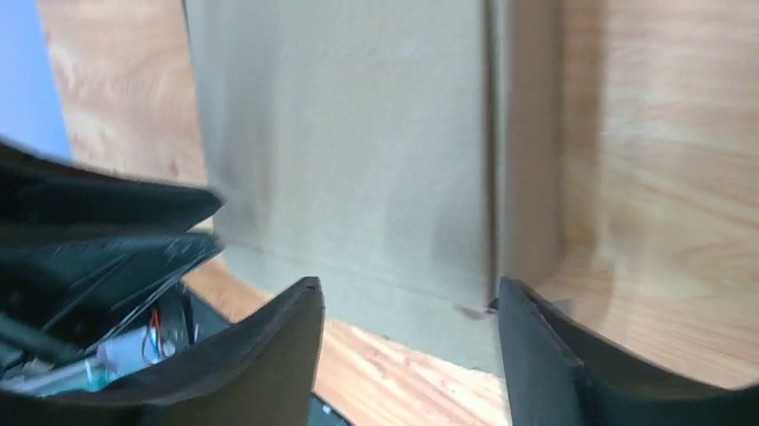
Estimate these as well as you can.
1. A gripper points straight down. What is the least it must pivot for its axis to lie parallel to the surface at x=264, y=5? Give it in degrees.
86
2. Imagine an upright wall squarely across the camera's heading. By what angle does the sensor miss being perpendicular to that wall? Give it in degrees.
50
